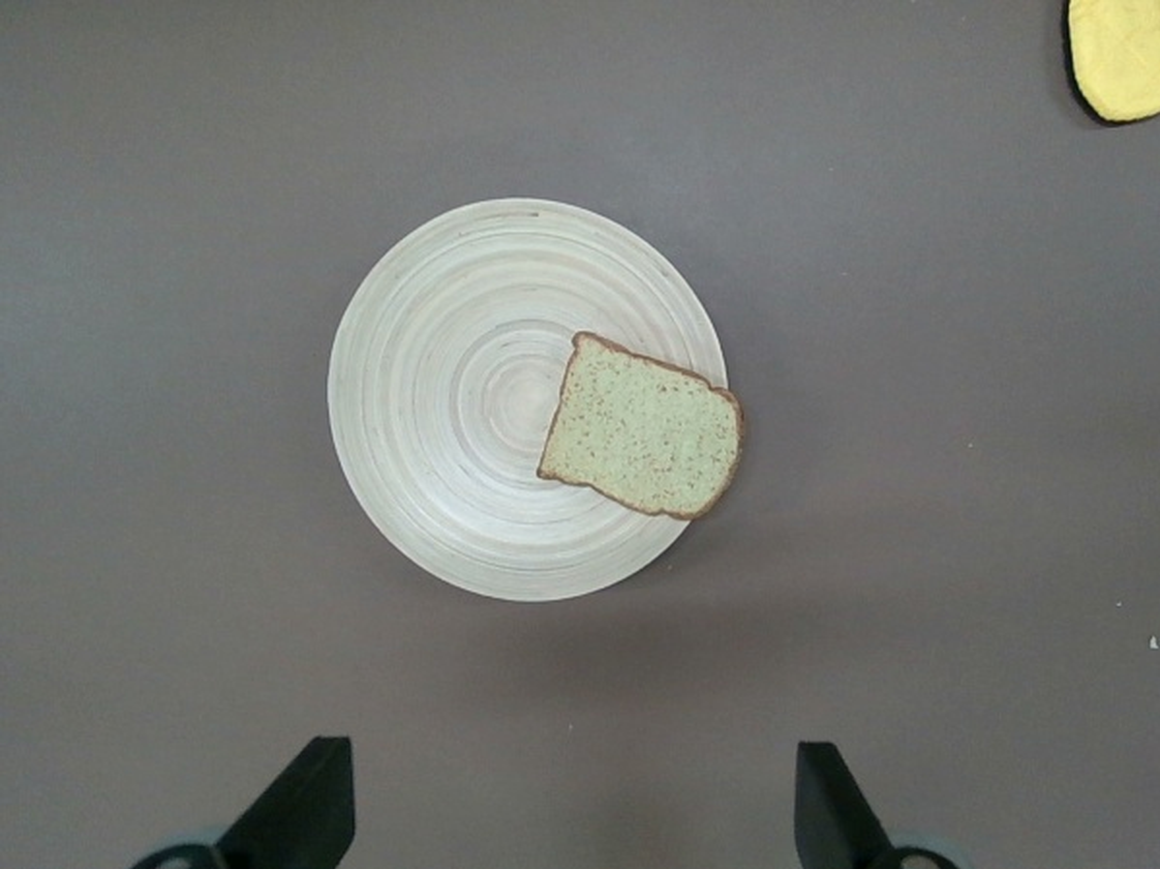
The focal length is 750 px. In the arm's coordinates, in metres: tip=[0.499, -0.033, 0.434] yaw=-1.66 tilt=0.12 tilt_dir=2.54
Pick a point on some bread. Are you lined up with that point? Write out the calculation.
Bread: at (643, 430)
Where the gripper would land: (643, 455)
Offset right in the image ≈ 0.000 m
Offset up in the image ≈ 0.018 m
Image right, in the arm's axes = (cos(yaw), sin(yaw)) = (cos(-1.66), sin(-1.66)) = (-0.089, -0.996)
Image up, in the arm's axes = (-sin(yaw), cos(yaw)) = (0.996, -0.089)
Move = offset right × image right + offset up × image up = 0.000 × (-0.089, -0.996) + 0.018 × (0.996, -0.089) = (0.018, -0.002) m
Target = tip + move = (0.499, -0.033) + (0.018, -0.002) = (0.517, -0.035) m
Distance to move = √(0.018² + (-0.002)²) = 0.018 m
Lined up (within 0.02 m)? 0.018 < 0.02, so yes
